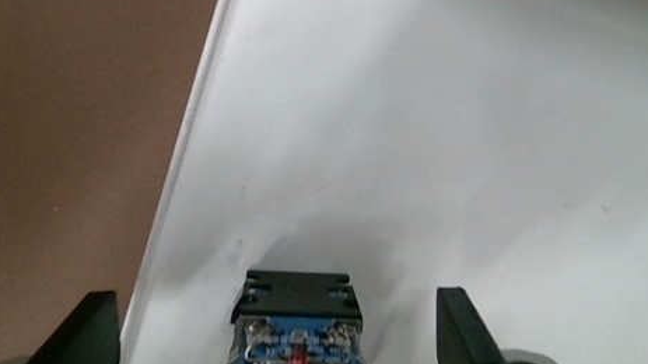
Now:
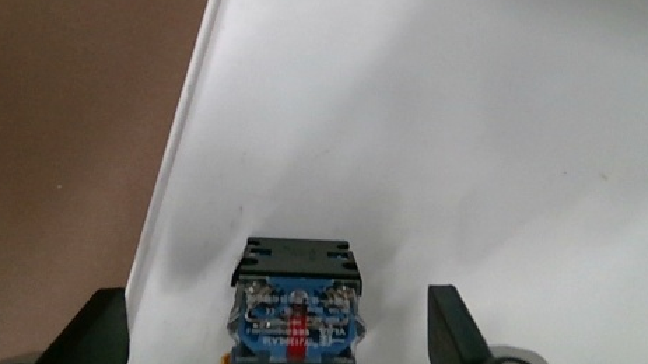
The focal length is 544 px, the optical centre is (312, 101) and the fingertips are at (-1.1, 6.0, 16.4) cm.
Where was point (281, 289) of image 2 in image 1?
[281, 329]
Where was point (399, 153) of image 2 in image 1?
[399, 184]
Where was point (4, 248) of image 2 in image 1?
out of view
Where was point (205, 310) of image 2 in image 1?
[203, 342]
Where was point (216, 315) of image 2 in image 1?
[215, 349]
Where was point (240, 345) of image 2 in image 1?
out of view
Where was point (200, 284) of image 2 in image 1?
[199, 317]
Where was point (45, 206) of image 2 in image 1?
[41, 229]
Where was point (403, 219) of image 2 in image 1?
[405, 243]
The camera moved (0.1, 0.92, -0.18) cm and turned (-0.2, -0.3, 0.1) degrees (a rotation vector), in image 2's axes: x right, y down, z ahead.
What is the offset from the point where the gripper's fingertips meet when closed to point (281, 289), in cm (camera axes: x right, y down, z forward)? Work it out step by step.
Match in image 1: (281, 329)
Lens distortion: small
With the camera's turn undone = (281, 329) rotated by (0.2, 0.3, -0.1) degrees = (284, 327)
Disparity in y = 327 - 289 = 38 px
Pixels from centre = 327 - 101 = 226 px
Depth = (focal length * move down - pixels from centre * move ahead) / disparity = (544 * 0.92 - 226 * (-0.18)) / 38 = (500.48 - (-40.68)) / 38 = 541.16 / 38 = 14.2 cm
Right of the camera = (x - centre x) * depth / focal length = (281 - 312) * 14.2 / 544 = -0.8 cm
Down from the camera = (y - centre y) * depth / focal length = (289 - 101) * 14.2 / 544 = 4.9 cm
Offset = (right, down, depth) - fingertips = (-0.8, 4.9, 14.2) - (-1.1, 6.0, 16.4) = (0.3, -1.1, -2.2) cm
Between the fingers? maybe
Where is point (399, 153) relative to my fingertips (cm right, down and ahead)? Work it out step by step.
Match in image 1: (399, 184)
Lens distortion: small
With the camera's turn undone = (399, 184) rotated by (0.2, 0.3, -0.1) degrees = (402, 182)
Disparity in y = 182 - 153 = 29 px
Pixels from centre = 182 - 101 = 81 px
Depth = (focal length * move down - pixels from centre * move ahead) / disparity = (544 * 0.92 - 81 * (-0.18)) / 29 = (500.48 - (-14.58)) / 29 = 515.06 / 29 = 17.8 cm
Right of the camera = (x - centre x) * depth / focal length = (399 - 312) * 17.8 / 544 = 2.8 cm
Down from the camera = (y - centre y) * depth / focal length = (153 - 101) * 17.8 / 544 = 1.7 cm
Offset = (right, down, depth) - fingertips = (2.8, 1.7, 17.8) - (-1.1, 6.0, 16.4) = (3.9, -4.3, 1.4) cm
Between the fingers? no
